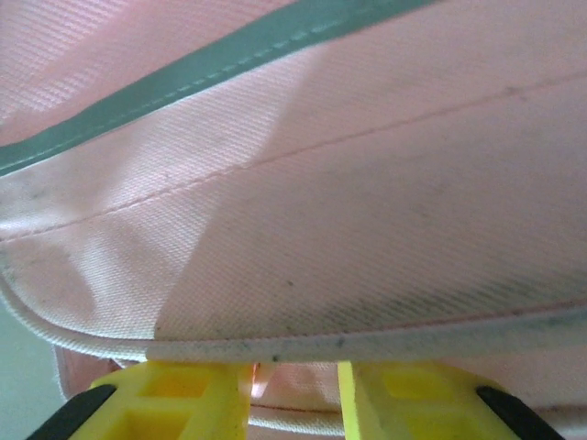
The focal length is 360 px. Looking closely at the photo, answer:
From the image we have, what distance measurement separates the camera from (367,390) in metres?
0.06

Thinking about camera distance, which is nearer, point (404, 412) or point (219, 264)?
point (404, 412)

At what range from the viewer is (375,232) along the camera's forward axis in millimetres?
71

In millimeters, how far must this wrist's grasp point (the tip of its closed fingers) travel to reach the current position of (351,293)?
31

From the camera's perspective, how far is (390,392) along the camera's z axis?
2.49 inches

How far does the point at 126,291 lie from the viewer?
0.09 meters

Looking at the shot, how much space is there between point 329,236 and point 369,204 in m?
0.01

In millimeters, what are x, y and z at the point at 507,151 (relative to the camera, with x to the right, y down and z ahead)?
(40, -12, 66)

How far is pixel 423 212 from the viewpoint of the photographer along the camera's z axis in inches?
2.71

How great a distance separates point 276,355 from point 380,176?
41 mm

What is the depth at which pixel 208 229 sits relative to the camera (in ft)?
0.27

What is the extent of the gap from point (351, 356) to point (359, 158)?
0.04 metres

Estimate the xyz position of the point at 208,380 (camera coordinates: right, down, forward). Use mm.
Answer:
(-16, 31, 68)

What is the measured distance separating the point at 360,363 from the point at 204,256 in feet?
0.13

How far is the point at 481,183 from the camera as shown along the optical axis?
6.6cm

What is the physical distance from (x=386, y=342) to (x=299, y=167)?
39 mm

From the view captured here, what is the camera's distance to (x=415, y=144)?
0.236 feet

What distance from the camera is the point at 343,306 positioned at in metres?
0.07

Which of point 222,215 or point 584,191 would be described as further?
point 222,215

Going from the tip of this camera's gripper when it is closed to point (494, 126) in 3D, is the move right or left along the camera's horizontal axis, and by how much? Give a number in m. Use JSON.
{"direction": "right", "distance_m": 0.037}

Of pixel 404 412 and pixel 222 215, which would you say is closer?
pixel 404 412

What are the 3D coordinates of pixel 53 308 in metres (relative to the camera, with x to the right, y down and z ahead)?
(-0.063, 0.024, 0.095)

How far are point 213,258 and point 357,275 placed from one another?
0.03 m

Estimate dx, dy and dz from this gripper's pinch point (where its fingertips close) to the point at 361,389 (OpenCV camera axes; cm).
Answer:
(1.1, -0.3, -2.8)
